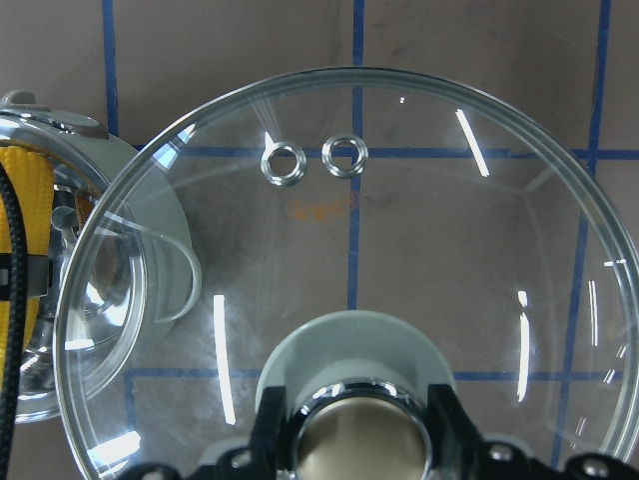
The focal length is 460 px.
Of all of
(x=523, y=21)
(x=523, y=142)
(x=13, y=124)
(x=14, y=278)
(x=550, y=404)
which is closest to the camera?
(x=523, y=142)

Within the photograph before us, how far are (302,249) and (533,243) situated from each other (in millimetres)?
229

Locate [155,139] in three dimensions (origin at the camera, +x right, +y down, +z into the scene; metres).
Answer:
(-0.065, -0.037, 0.176)

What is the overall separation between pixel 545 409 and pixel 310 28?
1.528 ft

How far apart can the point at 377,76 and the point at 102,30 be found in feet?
1.254

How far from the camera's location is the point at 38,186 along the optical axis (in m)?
0.374

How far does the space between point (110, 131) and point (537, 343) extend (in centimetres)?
50.2

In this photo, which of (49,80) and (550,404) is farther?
(550,404)

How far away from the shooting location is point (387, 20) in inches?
17.38

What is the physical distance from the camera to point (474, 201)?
0.436m

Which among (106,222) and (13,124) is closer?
(106,222)

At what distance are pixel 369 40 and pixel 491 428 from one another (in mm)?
407

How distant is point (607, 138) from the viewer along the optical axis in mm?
457

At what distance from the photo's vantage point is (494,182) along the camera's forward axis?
0.398 m

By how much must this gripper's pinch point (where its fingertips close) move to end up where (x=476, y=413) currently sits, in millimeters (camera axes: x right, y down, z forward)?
(148, 125, 323)

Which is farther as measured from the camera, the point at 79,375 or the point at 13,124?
the point at 13,124

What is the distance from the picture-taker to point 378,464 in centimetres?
13.2

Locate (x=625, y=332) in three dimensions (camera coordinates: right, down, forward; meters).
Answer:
(0.123, 0.039, 0.188)

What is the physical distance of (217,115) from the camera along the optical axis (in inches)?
7.20

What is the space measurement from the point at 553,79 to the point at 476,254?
0.609 feet

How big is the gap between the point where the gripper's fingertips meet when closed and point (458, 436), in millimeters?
46

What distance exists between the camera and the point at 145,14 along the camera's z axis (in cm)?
44.3

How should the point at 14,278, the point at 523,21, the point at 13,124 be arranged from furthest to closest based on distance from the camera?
the point at 523,21 > the point at 13,124 > the point at 14,278

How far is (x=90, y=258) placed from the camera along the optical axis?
183mm

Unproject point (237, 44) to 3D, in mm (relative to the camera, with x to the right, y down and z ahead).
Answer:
(-86, -186, 447)

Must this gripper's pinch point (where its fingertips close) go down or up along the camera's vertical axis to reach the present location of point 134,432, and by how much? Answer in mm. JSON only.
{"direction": "down", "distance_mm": 63}

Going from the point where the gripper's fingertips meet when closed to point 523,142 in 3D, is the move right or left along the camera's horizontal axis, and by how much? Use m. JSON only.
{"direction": "right", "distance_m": 0.069}
